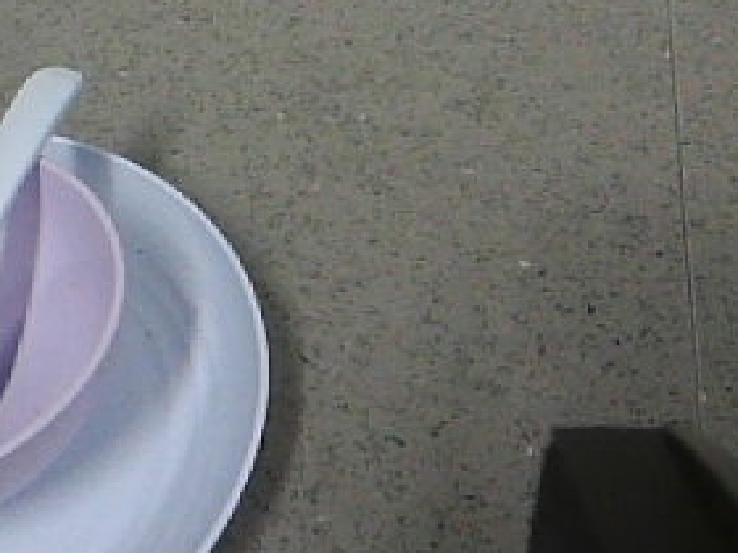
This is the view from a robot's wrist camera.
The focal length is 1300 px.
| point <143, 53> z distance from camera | 53.6 cm |
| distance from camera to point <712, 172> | 49.7 cm |
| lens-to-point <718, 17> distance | 56.3 cm |
